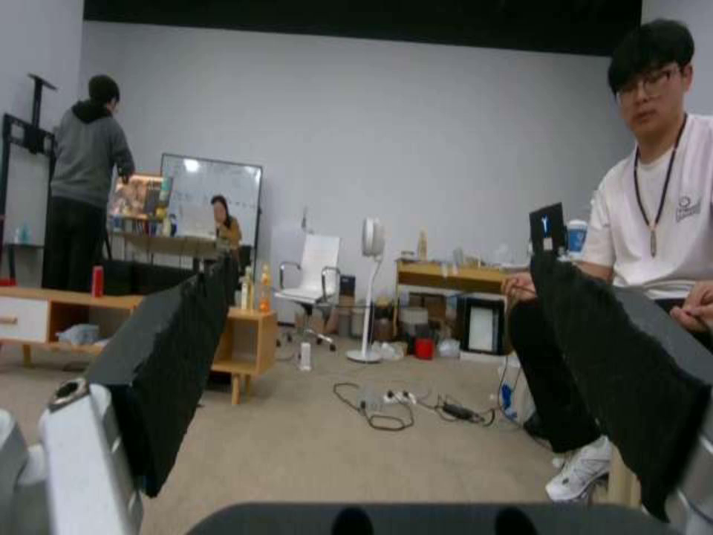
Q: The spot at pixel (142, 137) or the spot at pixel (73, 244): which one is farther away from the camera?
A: the spot at pixel (142, 137)
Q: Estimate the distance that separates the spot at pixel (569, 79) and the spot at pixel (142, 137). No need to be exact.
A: ~5.8 metres
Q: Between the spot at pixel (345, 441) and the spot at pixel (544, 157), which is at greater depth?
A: the spot at pixel (544, 157)
